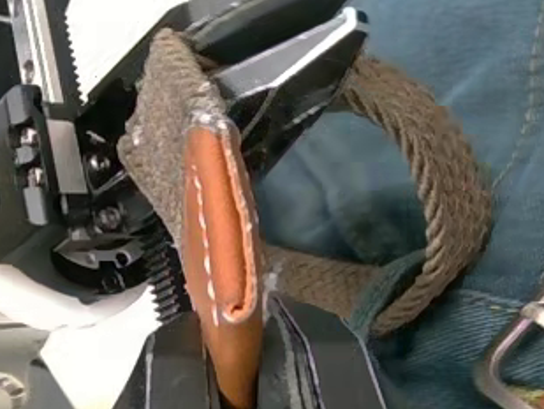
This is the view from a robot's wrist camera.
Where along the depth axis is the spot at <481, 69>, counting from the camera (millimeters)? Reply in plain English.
The spot at <481, 69> is at a depth of 212 millimeters.
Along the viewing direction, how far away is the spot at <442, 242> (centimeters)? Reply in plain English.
The camera sees the spot at <442, 242> at a depth of 15.9 centimeters.
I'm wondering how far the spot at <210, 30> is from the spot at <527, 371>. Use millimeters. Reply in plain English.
A straight line from the spot at <527, 371> to the spot at <210, 30> would be 95 millimeters long.
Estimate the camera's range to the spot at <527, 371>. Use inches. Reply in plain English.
The spot at <527, 371> has a depth from the camera of 5.7 inches.
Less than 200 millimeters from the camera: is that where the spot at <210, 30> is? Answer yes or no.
yes
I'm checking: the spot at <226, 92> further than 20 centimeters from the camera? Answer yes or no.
no
